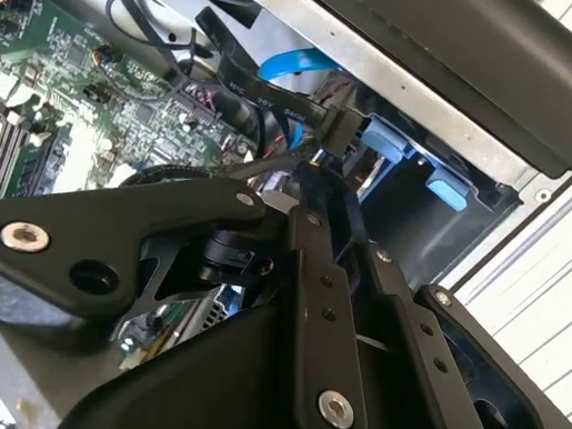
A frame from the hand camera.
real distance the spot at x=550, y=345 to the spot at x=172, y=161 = 35cm
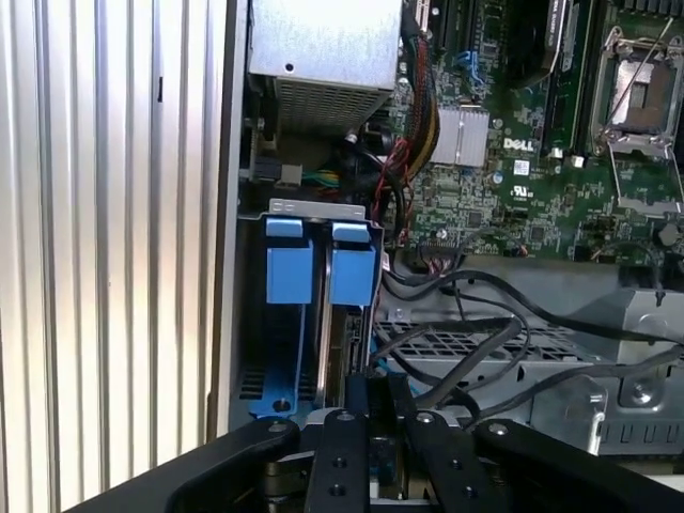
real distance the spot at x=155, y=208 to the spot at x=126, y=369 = 13cm
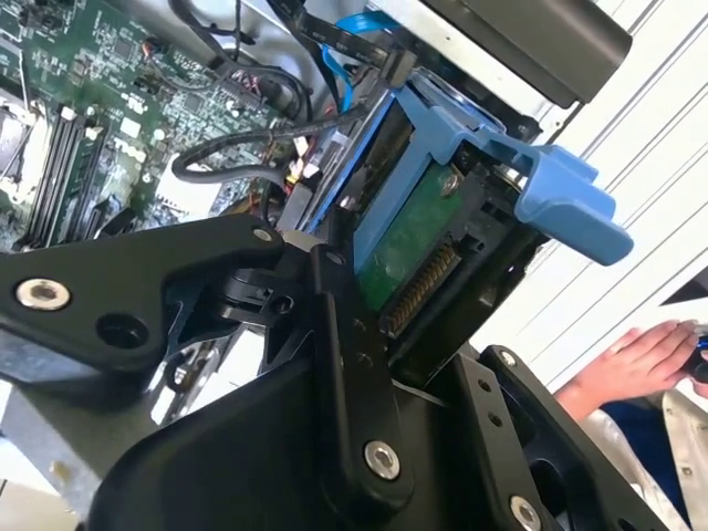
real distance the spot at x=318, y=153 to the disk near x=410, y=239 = 20cm
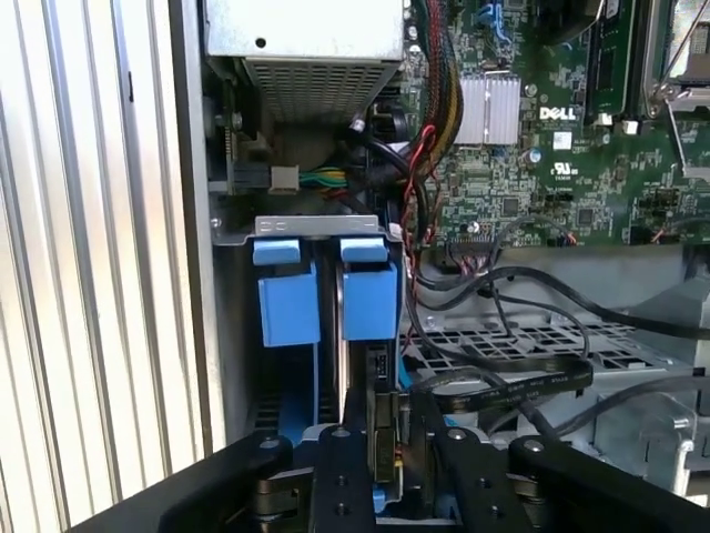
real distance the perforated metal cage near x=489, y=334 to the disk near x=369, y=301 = 17cm
